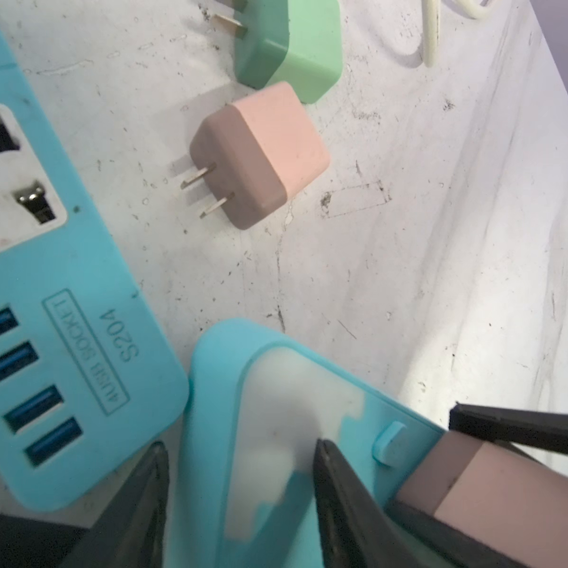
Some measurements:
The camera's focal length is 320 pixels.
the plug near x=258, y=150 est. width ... 5.0 cm.
